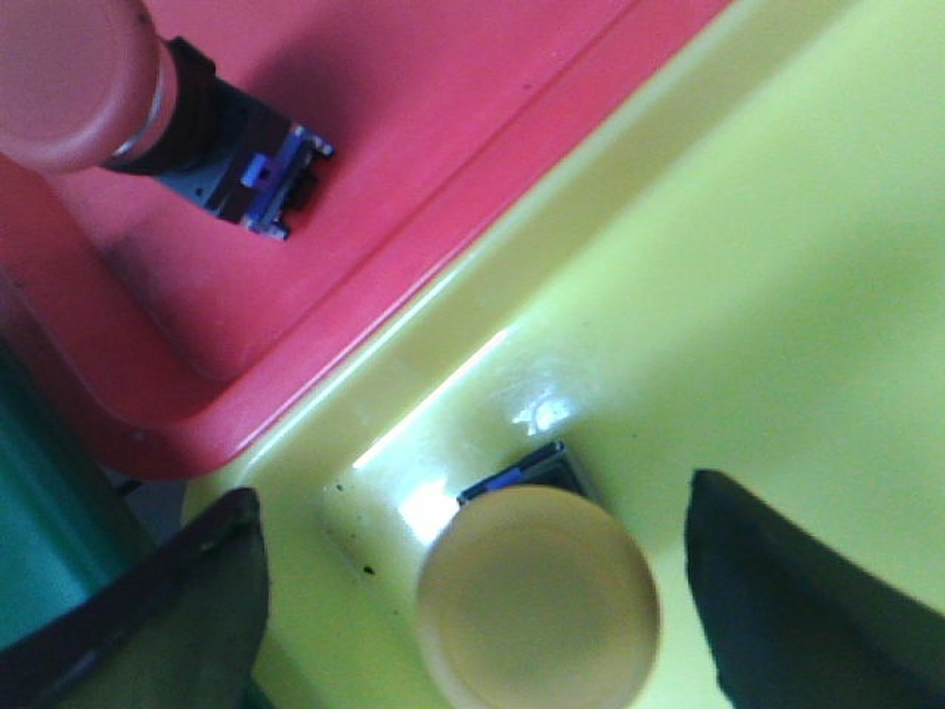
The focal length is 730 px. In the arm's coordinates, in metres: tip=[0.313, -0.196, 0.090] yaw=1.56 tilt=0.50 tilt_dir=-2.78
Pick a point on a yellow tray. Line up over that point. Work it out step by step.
Yellow tray: at (713, 294)
Going straight down, the gripper lands at: (486, 536)
Offset right in the image ≈ 0.045 m
Offset up in the image ≈ 0.047 m
Image right, in the arm's axes = (cos(yaw), sin(yaw)) = (cos(1.56), sin(1.56)) = (0.011, 1.000)
Image up, in the arm's axes = (-sin(yaw), cos(yaw)) = (-1.000, 0.011)
Move = offset right × image right + offset up × image up = 0.045 × (0.011, 1.000) + 0.047 × (-1.000, 0.011) = (-0.047, 0.046) m
Target = tip + move = (0.313, -0.196) + (-0.047, 0.046) = (0.266, -0.150) m
Distance to move = √((-0.047)² + 0.046²) = 0.066 m
Already lined up (within 0.02 m)? 0.066 ≥ 0.02, so no
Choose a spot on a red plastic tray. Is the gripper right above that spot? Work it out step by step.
Red plastic tray: at (172, 328)
Going straight down, the gripper lands at: (486, 536)
Offset right in the image ≈ -0.106 m
Offset up in the image ≈ 0.046 m
Image right, in the arm's axes = (cos(yaw), sin(yaw)) = (cos(1.56), sin(1.56)) = (0.011, 1.000)
Image up, in the arm's axes = (-sin(yaw), cos(yaw)) = (-1.000, 0.011)
Move = offset right × image right + offset up × image up = -0.106 × (0.011, 1.000) + 0.046 × (-1.000, 0.011) = (-0.047, -0.105) m
Target = tip + move = (0.313, -0.196) + (-0.047, -0.105) = (0.266, -0.301) m
Distance to move = √((-0.047)² + (-0.105)²) = 0.115 m
Lined up (within 0.02 m)? 0.115 ≥ 0.02, so no
